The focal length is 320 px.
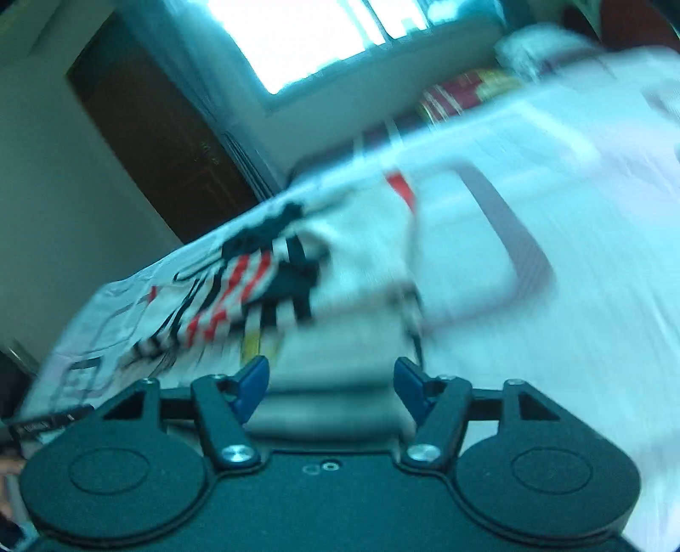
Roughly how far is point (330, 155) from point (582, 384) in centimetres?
175.8

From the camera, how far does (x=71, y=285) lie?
1.522 m

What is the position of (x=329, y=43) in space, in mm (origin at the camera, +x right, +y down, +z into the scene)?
(-41, -1523, 1526)

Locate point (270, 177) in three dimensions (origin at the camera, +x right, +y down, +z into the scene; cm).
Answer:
(-39.5, -68.0, 180.7)

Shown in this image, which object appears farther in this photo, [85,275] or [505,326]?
[85,275]

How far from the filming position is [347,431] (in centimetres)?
17.6

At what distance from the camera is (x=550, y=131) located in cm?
31.1

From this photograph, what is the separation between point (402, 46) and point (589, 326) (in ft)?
6.350

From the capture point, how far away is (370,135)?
1640 mm

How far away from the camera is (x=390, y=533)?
41mm

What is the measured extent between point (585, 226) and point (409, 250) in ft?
0.526

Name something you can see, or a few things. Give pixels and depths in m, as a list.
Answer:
- dark wooden door (148, 140): 1.786 m

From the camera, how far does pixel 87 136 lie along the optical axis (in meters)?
1.670

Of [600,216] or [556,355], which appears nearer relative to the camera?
[556,355]

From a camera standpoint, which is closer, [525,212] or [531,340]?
[531,340]

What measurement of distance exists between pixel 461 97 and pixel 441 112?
0.138 metres

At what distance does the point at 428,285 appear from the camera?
0.238 metres

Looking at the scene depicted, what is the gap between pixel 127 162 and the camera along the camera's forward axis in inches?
74.41
